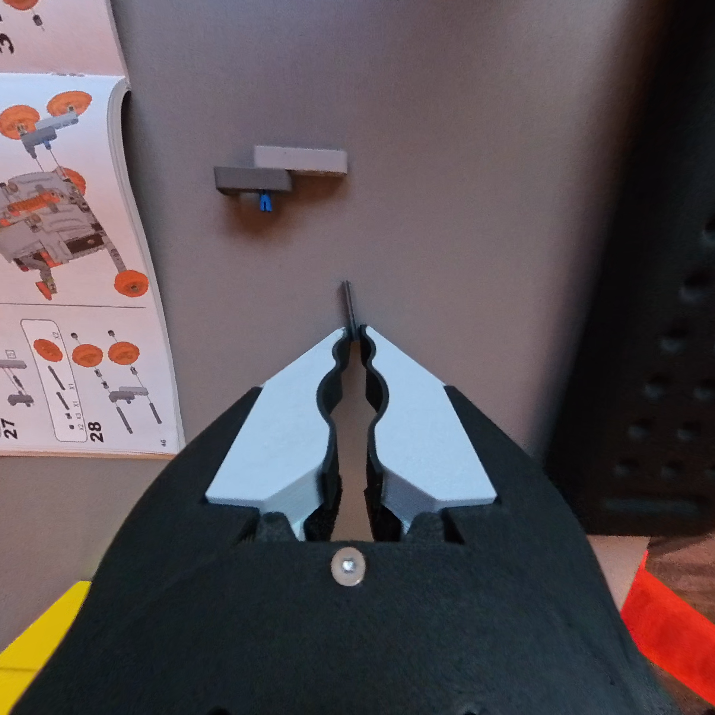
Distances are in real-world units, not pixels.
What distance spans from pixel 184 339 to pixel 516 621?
16.8 cm

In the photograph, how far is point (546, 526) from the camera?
59 millimetres

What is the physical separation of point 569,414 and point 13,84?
286 millimetres

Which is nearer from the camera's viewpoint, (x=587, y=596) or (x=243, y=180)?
(x=587, y=596)

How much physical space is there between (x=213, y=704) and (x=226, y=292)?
14.5 centimetres

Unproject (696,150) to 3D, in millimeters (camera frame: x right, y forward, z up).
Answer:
(128, 113, 78)

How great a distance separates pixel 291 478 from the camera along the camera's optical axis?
68 millimetres

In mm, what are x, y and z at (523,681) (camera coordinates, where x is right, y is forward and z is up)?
(22, 39, -42)

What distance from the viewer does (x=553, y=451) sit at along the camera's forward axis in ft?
0.535

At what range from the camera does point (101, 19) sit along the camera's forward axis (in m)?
0.117

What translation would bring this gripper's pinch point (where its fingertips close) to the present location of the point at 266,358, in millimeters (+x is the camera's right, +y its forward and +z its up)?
(-48, 7, -15)

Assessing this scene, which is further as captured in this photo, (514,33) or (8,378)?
(8,378)

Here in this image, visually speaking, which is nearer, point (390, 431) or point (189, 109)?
point (390, 431)

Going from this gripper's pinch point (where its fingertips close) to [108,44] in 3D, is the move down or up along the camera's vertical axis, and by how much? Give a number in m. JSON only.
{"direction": "up", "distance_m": 0.111}

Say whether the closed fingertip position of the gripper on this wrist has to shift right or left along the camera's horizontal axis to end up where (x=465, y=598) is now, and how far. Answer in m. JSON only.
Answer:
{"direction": "right", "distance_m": 0.017}

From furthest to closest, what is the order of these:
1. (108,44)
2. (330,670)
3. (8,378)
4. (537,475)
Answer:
(8,378), (108,44), (537,475), (330,670)

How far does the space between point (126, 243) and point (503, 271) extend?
6.87 inches

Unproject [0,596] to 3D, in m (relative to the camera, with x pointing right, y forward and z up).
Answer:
(-0.251, 0.211, -0.168)

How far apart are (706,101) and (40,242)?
0.273 m

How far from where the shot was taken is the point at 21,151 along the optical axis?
0.119 metres

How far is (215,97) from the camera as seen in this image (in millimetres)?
128

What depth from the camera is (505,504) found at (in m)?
0.063

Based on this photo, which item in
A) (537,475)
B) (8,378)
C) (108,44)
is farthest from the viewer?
(8,378)

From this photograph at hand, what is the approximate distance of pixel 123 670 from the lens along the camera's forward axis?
4.0cm

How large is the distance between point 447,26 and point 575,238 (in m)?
0.104

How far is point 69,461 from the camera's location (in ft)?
0.589

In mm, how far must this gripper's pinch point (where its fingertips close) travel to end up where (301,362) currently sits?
52
